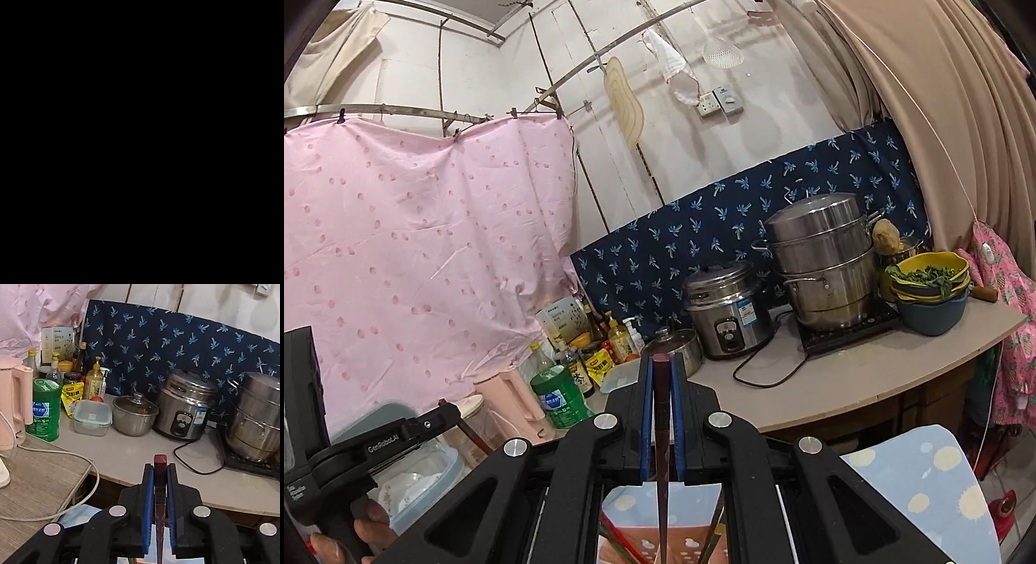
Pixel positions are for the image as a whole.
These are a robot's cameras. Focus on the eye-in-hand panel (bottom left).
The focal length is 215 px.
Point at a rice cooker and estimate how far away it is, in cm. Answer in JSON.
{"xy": [183, 405], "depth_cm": 82.3}
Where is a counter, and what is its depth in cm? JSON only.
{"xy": [132, 451], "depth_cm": 73.9}
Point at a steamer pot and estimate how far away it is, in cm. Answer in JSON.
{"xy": [265, 416], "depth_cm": 70.9}
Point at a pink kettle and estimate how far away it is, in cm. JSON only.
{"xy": [8, 404], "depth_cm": 45.5}
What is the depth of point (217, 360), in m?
1.011
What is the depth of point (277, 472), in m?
0.782
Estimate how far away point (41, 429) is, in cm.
60.4
